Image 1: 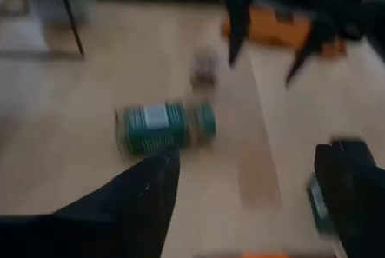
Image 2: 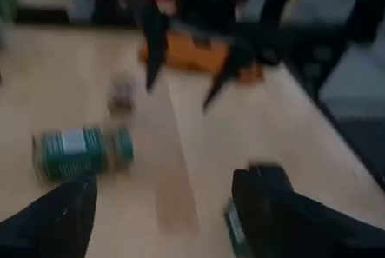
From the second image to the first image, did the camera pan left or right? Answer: Left.
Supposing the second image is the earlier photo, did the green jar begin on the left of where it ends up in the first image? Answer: Yes.
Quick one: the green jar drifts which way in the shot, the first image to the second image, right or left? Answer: Left.
